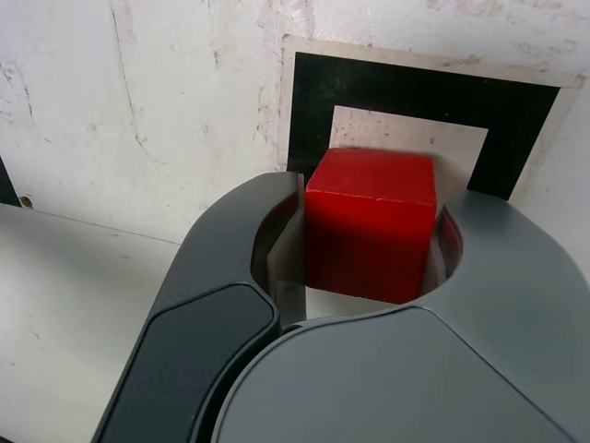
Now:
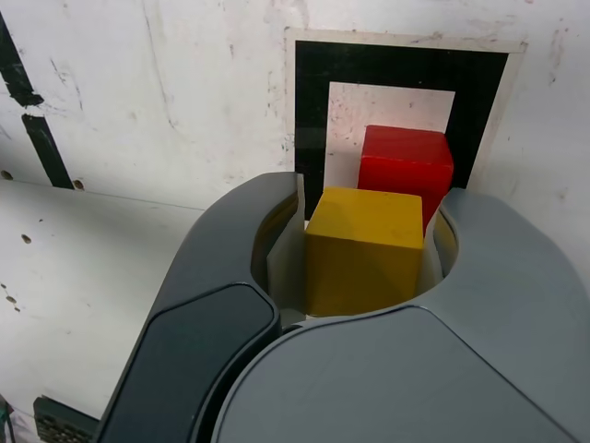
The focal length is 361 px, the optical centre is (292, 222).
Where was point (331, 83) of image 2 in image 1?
[336, 107]
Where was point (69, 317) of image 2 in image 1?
[14, 348]
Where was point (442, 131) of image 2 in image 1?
[468, 174]
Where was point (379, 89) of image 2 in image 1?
[395, 119]
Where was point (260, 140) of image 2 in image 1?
[245, 168]
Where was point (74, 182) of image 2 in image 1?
[21, 198]
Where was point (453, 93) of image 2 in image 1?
[485, 131]
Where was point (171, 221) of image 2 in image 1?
[136, 251]
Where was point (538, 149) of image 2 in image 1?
[582, 205]
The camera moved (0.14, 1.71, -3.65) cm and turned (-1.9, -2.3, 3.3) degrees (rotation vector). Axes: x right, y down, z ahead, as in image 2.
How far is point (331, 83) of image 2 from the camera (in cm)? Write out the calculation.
In image 1: (336, 107)
Lens distortion: small
With the camera's turn undone = (336, 107) rotated by (1.9, 2.3, -3.3) degrees = (344, 90)
Shift in x = 344 - 331 = 13 px
Pixels from centre = 344 - 292 = 52 px
Depth = (focal length * move right - pixels from centre * move ahead) / shift = (361 * 0.14 - 52 * (-3.65)) / 13 = (50.54 - (-189.8)) / 13 = 240.34 / 13 = 18.5 cm
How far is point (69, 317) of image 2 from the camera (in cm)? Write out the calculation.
In image 1: (14, 348)
Lens distortion: small
With the camera's turn undone = (14, 348) rotated by (1.9, 2.3, -3.3) degrees = (46, 346)
Shift in y = 346 - 317 = 29 px
Pixels from centre = 346 - 222 = 124 px
Depth = (focal length * move down - pixels from centre * move ahead) / shift = (361 * 1.71 - 124 * (-3.65)) / 29 = (617.31 - (-452.6)) / 29 = 1069.91 / 29 = 36.9 cm
